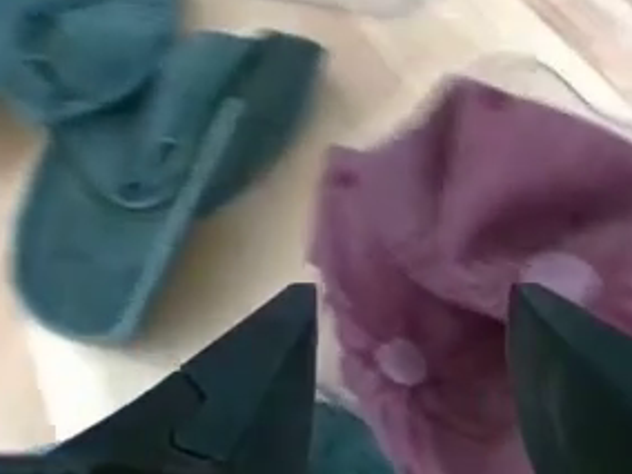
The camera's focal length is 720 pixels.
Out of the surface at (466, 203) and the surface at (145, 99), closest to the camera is the surface at (466, 203).
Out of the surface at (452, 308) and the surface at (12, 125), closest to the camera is the surface at (452, 308).
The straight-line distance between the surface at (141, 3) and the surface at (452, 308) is 40.9 centimetres.
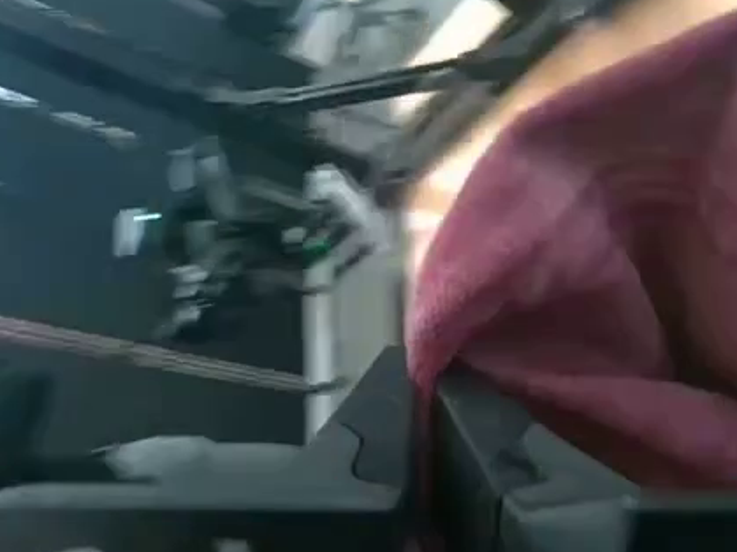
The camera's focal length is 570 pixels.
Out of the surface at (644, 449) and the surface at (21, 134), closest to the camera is the surface at (644, 449).
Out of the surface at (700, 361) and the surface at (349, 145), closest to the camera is the surface at (700, 361).
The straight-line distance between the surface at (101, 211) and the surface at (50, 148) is 34.2 centimetres.
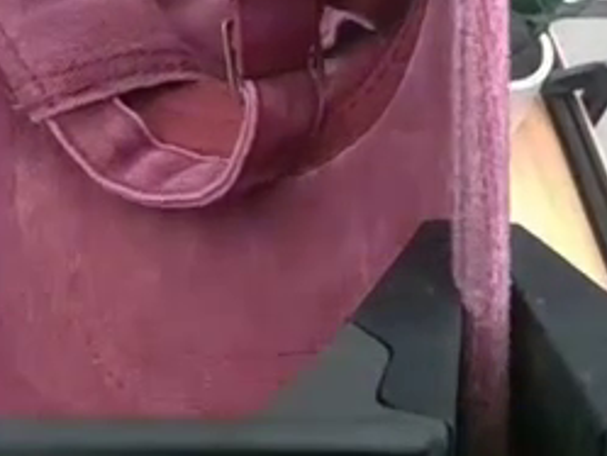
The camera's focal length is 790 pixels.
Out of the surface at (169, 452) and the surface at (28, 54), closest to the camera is the surface at (169, 452).
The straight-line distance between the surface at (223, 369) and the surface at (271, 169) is 4.3 centimetres.
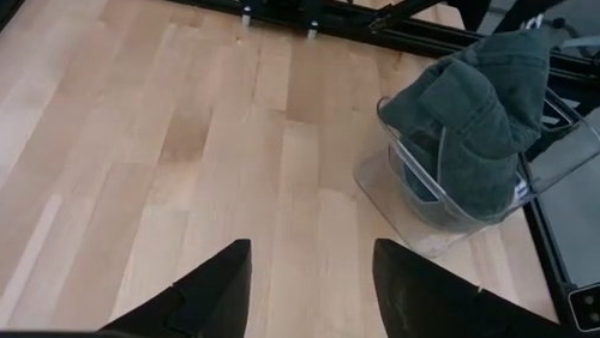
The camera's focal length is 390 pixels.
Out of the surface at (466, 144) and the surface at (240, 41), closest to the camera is the surface at (466, 144).
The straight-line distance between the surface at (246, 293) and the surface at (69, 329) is 31.4 centimetres.
